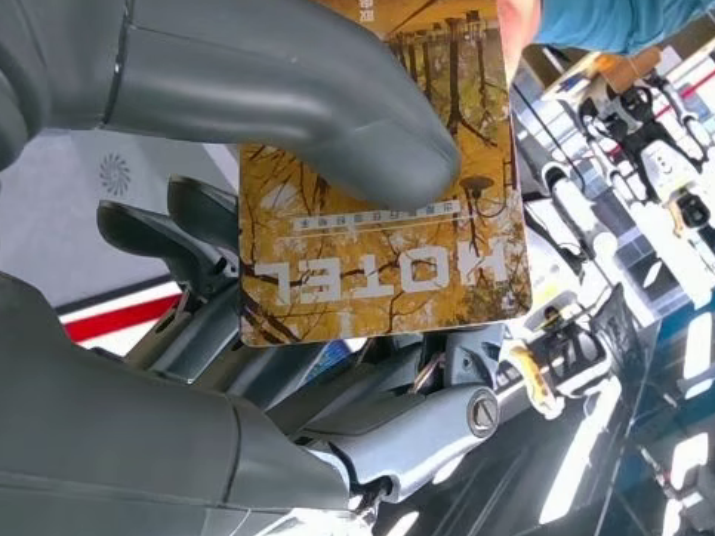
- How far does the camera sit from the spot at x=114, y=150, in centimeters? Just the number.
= 146.3
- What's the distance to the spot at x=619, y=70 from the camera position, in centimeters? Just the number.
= 234.7
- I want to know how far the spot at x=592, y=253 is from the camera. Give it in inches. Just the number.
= 81.2
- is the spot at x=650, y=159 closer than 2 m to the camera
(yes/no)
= no
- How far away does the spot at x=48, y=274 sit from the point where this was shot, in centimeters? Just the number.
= 301.0
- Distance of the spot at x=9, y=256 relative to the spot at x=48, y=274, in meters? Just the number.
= 0.319
